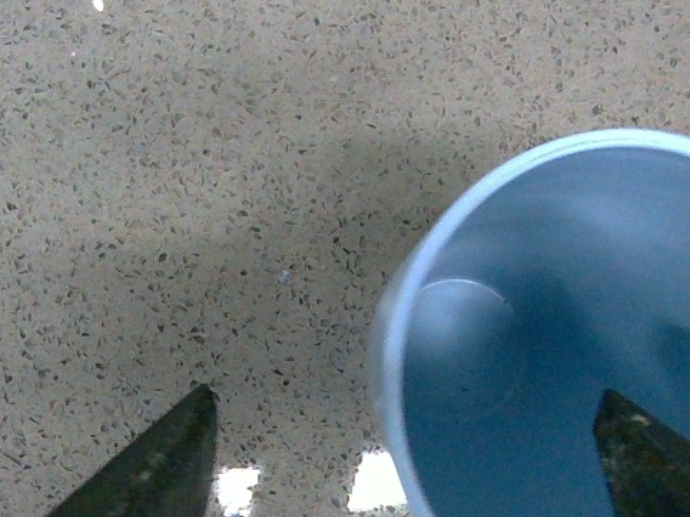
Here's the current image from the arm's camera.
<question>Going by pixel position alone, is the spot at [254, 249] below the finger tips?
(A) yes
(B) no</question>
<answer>B</answer>
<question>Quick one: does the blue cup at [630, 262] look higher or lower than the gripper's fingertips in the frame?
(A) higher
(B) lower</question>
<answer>A</answer>
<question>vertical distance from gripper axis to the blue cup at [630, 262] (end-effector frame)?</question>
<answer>up 0.015 m</answer>
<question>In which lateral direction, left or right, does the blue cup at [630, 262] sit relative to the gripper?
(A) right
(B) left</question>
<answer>A</answer>
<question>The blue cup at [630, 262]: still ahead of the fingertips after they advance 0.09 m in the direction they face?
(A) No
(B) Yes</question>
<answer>A</answer>
